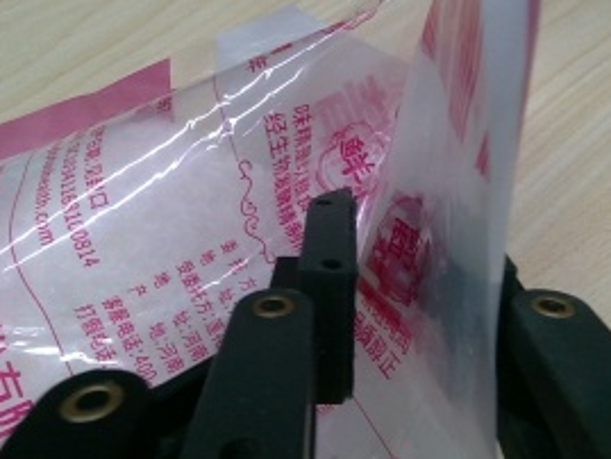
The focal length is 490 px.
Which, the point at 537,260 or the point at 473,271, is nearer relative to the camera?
the point at 473,271

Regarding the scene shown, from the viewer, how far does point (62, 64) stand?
0.194 m

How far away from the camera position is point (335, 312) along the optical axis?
76 millimetres

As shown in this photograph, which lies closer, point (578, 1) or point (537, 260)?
point (537, 260)

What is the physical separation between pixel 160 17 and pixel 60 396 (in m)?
0.179

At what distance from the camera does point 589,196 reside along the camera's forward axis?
0.468ft

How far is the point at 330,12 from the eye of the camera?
19.6 cm

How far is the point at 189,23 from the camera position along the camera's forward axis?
0.656ft

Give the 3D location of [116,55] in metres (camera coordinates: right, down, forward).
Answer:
(-0.071, -0.066, 0.194)

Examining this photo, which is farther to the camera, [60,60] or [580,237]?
[60,60]

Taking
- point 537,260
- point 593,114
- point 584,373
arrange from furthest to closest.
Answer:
point 593,114
point 537,260
point 584,373

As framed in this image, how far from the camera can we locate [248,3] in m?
0.204

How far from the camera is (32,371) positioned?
3.71 inches

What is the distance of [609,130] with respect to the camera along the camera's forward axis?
0.505 feet

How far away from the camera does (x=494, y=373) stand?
0.236 feet

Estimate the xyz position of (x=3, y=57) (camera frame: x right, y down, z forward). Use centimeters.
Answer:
(-11.4, -6.5, 19.9)

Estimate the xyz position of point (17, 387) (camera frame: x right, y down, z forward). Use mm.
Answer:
(-51, 28, 93)

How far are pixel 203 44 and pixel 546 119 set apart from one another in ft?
0.422

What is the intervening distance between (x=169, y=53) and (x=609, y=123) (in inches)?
6.30

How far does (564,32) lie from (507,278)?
145 mm

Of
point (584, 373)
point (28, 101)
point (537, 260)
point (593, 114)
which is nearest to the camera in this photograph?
point (584, 373)

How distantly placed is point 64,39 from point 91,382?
0.179 m

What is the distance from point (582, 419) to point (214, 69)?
0.555ft
